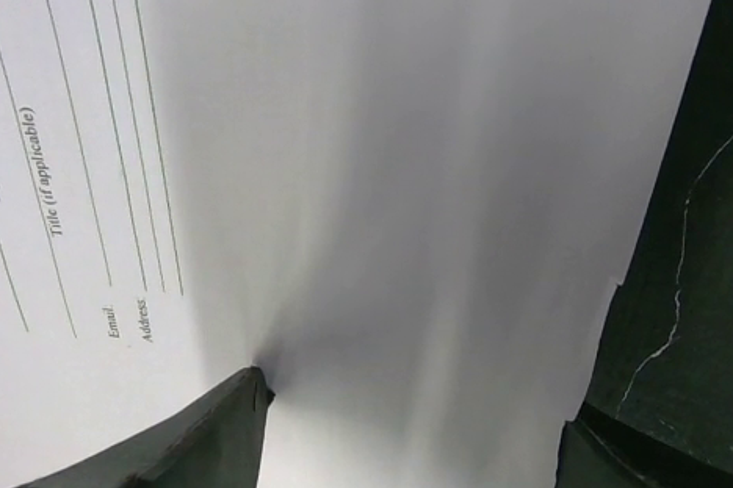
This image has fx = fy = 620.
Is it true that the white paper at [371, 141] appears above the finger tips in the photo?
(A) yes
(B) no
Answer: (A) yes
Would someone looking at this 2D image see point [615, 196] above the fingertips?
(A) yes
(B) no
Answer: (A) yes
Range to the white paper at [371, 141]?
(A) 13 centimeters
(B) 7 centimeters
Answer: (A) 13 centimeters
